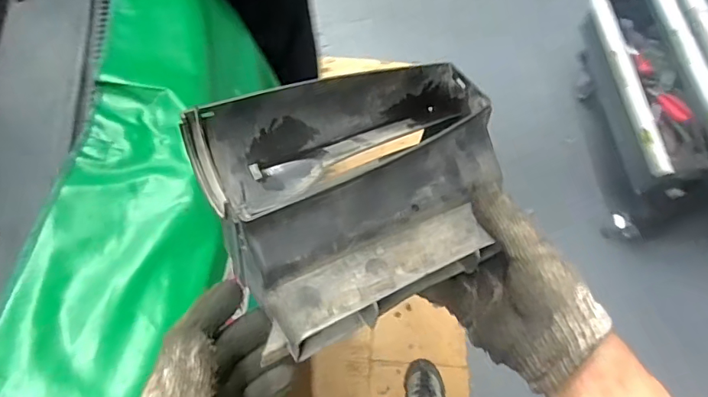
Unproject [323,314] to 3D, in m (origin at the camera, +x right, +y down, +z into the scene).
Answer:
(-0.018, 0.070, 0.290)

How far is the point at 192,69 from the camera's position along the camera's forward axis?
72.4 cm

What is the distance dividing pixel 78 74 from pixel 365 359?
3.637ft

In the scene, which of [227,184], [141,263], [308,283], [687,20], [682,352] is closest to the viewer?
[308,283]

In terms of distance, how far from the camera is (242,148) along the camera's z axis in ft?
1.157

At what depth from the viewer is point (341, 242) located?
302mm

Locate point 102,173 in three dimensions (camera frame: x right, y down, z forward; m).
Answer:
(-0.329, -0.032, 0.626)

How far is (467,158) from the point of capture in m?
0.357

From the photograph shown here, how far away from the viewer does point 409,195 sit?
12.87 inches

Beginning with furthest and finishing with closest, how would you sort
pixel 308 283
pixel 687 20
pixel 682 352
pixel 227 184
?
pixel 682 352 > pixel 687 20 > pixel 227 184 > pixel 308 283

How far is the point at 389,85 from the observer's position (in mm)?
382

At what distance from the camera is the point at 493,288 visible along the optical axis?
1.208 feet

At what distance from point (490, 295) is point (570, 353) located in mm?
71

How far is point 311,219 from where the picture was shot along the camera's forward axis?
292mm

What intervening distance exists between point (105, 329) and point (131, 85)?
1.088 ft

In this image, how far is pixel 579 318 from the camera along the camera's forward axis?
31.4 centimetres

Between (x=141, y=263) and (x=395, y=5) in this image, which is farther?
(x=395, y=5)

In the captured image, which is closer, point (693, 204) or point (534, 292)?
point (534, 292)

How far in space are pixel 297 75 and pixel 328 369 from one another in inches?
33.87

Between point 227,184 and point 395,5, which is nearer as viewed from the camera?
point 227,184

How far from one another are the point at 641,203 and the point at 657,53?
46.4 centimetres

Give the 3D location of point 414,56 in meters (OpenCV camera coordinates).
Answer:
(0.294, -0.690, 2.317)

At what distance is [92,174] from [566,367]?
0.587 meters
